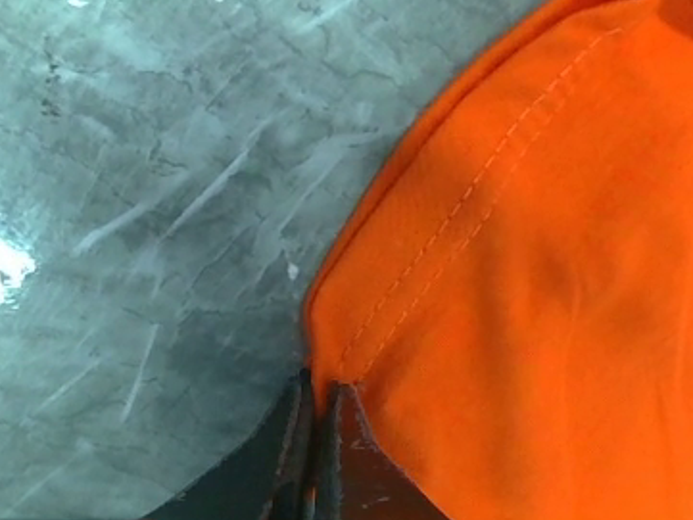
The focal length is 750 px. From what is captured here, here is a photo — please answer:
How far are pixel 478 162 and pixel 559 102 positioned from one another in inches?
0.82

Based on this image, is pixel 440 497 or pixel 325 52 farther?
pixel 440 497

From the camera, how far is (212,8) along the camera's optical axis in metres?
0.130

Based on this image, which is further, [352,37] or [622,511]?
[622,511]

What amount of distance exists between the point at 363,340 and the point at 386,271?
15 millimetres

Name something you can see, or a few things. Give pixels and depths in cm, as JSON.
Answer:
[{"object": "orange t-shirt", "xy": [645, 342], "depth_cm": 16.8}]

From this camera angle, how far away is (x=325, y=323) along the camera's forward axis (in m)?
0.147

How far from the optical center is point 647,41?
0.153 m

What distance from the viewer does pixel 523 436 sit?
16.2cm

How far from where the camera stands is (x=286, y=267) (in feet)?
0.473

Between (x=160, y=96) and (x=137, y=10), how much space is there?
0.014 meters

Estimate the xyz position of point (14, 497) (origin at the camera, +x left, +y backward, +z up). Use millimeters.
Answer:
(64, -141, -46)

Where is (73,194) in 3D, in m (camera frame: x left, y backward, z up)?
(0.047, -0.131, 0.011)

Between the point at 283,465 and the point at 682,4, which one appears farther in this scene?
the point at 682,4

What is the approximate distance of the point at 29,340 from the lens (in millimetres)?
135

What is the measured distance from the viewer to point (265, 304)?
14.5 cm

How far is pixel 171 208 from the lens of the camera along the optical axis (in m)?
0.136

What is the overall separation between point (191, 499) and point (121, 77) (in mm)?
75
